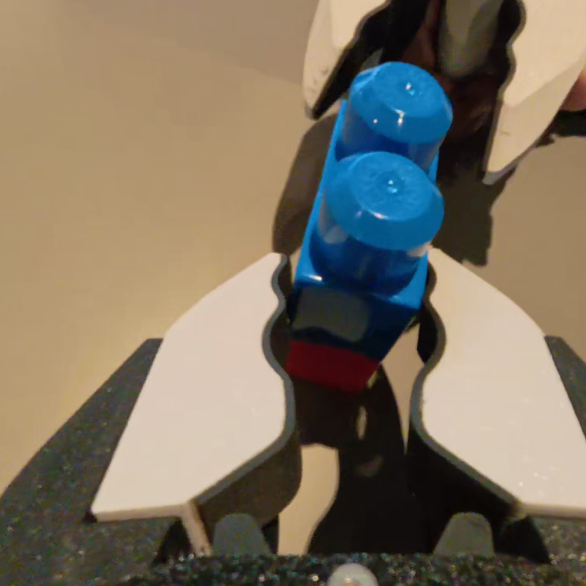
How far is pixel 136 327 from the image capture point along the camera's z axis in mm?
172

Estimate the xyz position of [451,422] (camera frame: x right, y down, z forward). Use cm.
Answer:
(2.8, 2.2, 7.2)

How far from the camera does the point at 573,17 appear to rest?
13.2 centimetres

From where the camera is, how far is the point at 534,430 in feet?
0.224

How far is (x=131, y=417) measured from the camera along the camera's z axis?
0.264ft

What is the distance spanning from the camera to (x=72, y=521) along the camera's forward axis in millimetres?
65

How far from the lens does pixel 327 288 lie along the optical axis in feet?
0.337

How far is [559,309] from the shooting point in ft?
0.694

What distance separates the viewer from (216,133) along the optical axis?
0.743 feet

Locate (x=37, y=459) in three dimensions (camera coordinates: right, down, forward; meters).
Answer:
(-0.038, 0.026, 0.075)

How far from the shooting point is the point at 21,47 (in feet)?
0.751

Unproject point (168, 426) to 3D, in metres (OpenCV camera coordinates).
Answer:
(-0.020, 0.023, 0.078)
